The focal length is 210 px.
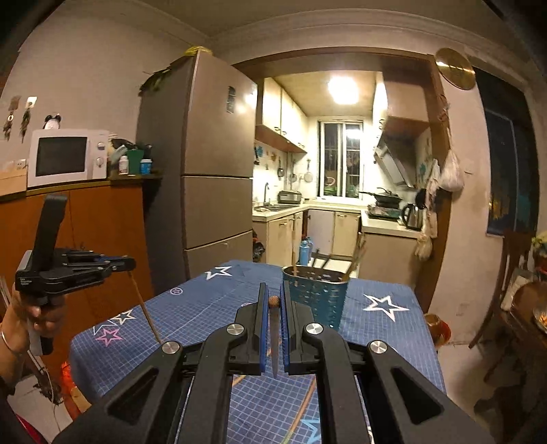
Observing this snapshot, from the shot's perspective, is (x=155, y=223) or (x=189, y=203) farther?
(x=155, y=223)

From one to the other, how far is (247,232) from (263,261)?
582 millimetres

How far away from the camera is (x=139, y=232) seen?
0.927 metres

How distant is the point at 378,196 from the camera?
6.438ft

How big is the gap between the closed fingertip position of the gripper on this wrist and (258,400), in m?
0.272

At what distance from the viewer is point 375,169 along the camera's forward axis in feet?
9.849

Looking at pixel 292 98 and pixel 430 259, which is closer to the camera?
pixel 430 259

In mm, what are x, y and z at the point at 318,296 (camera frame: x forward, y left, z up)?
(432, -98, -137)

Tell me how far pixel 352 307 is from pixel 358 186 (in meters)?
3.161

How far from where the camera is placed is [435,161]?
105.2 centimetres

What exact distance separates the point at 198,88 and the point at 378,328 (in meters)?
1.190

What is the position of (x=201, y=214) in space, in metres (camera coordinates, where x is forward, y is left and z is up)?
(0.993, 0.347, 0.090)

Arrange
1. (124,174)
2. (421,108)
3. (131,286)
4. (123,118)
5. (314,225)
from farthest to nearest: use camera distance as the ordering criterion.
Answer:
(314,225) → (421,108) → (123,118) → (131,286) → (124,174)

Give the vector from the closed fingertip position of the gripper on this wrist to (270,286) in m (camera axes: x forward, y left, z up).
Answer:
(0.571, 0.007, -0.144)

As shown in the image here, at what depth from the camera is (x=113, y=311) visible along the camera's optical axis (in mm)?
771

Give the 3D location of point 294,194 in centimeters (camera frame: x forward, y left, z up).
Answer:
(319.1, -33.5, 58.7)

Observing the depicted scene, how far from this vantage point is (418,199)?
1173mm

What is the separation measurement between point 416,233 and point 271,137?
74.85 inches

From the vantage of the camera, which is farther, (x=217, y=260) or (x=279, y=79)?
(x=279, y=79)

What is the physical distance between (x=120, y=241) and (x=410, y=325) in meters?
1.183

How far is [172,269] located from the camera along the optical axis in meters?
1.029

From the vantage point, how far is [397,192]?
239.3 centimetres

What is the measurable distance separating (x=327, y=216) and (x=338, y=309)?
268.5cm

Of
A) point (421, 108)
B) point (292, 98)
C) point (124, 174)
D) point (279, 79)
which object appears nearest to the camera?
point (124, 174)

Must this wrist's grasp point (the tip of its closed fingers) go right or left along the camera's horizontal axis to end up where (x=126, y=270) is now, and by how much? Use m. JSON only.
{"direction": "left", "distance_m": 0.202}

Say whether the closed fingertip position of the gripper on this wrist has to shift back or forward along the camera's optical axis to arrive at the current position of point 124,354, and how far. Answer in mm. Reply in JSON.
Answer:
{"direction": "forward", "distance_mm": 175}

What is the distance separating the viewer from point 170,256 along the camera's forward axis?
1017mm
